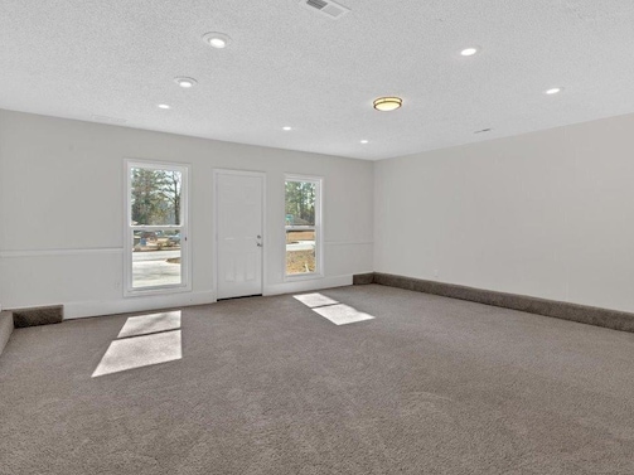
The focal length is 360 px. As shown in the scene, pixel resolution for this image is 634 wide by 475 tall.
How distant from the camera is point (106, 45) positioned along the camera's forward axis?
2.72 m

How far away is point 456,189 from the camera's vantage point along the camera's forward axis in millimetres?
6230

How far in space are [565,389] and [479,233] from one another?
347 centimetres

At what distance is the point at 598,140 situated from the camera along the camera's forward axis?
4.55 metres

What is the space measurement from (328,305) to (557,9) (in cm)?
438

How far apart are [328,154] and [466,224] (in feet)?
9.33

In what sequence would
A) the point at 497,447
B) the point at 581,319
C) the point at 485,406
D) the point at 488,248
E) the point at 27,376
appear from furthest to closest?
the point at 488,248, the point at 581,319, the point at 27,376, the point at 485,406, the point at 497,447

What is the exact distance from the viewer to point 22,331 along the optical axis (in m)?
4.21

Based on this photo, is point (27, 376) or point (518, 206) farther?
point (518, 206)

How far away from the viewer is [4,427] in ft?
7.34

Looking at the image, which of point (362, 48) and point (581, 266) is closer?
point (362, 48)

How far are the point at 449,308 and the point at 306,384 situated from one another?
10.9 ft

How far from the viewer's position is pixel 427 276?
265 inches

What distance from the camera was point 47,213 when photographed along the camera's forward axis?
4594 mm

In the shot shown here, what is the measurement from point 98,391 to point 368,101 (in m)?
3.61

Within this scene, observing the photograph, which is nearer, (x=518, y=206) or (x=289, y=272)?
(x=518, y=206)

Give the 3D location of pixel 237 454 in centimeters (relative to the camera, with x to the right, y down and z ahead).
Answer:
(-43, 116, 199)

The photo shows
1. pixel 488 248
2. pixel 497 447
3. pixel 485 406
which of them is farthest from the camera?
pixel 488 248

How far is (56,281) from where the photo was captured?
4.66 meters

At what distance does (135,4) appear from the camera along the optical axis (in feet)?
7.21

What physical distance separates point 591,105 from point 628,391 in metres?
3.00

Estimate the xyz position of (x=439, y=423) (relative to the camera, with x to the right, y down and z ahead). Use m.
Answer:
(0.76, 1.15, 2.28)

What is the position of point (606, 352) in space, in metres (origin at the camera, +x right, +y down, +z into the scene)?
(2.84, 1.12, 3.58)
